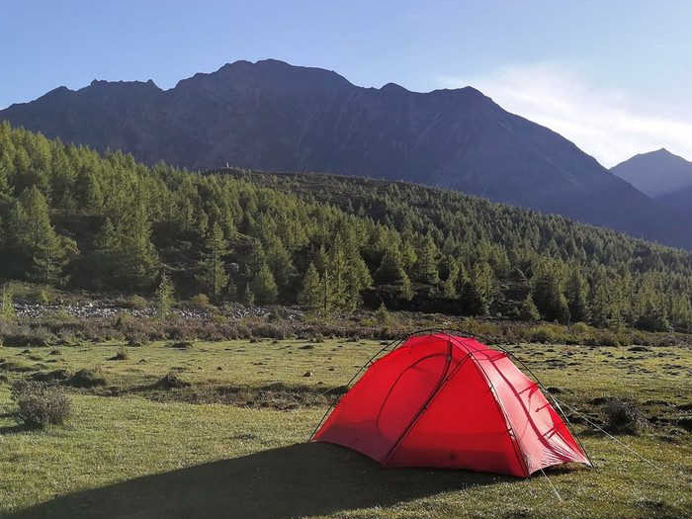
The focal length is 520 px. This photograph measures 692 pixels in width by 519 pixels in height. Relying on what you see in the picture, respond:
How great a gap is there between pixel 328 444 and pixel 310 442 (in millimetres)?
552

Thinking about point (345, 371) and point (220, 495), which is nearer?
point (220, 495)

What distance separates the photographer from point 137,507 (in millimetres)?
8718

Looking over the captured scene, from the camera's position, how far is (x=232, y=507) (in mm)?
8890

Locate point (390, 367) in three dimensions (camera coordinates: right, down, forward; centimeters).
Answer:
(107, 265, 1291)

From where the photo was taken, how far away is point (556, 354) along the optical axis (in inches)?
1800

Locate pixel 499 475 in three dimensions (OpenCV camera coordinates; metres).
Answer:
(3.21, 4.56, 11.26)

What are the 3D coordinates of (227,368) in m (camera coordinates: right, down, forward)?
(-6.59, 6.04, 28.48)

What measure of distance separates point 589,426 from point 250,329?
40.3 meters

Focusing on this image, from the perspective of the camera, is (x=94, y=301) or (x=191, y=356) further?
(x=94, y=301)

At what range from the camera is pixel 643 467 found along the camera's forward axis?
40.9ft

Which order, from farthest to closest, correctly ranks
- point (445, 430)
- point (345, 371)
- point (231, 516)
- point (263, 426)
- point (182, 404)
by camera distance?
point (345, 371), point (182, 404), point (263, 426), point (445, 430), point (231, 516)

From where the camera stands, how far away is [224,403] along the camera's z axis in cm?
2003

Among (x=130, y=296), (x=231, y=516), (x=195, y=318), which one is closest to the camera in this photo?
(x=231, y=516)

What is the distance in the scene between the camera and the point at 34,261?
246ft

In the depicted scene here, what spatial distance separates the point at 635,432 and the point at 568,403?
3.65 meters

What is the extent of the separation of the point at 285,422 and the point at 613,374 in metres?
23.5

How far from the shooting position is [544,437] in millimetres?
12036

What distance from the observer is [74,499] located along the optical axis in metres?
8.87

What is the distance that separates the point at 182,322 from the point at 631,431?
4579 cm

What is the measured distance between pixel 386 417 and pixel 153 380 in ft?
47.9

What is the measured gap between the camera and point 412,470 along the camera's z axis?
11349mm

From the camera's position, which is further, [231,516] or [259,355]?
[259,355]
